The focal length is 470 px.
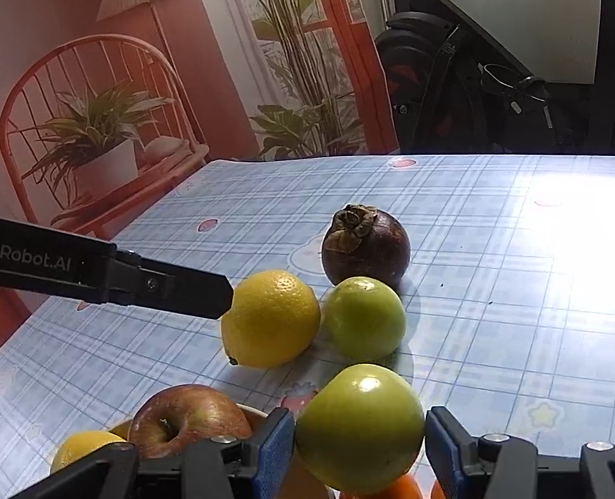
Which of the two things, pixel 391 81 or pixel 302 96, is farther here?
pixel 391 81

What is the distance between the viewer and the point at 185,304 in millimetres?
184

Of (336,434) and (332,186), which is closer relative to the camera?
(336,434)

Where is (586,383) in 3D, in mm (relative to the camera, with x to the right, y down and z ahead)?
(139, 65, 201)

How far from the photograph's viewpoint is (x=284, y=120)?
110.9cm

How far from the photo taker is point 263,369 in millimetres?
300

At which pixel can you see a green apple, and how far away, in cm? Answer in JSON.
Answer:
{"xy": [360, 429], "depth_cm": 12.5}

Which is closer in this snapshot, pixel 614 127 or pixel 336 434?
pixel 336 434

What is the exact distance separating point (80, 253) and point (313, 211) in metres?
0.346

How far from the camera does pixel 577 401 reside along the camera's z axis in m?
0.196

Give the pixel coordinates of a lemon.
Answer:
[83,448]

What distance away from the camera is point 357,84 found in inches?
45.99

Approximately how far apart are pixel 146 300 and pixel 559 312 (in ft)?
0.732

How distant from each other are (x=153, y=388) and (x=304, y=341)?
12.7cm

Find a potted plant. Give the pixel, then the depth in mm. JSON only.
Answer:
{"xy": [99, 137], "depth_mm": 909}

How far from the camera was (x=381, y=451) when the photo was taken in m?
0.124

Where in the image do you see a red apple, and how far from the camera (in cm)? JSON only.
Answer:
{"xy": [186, 418], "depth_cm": 19.7}

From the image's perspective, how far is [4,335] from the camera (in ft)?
2.918

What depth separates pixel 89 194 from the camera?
934mm

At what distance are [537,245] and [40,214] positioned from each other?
93.6cm

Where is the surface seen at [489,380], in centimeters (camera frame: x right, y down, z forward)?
(9.5, 6.8, 22.9)
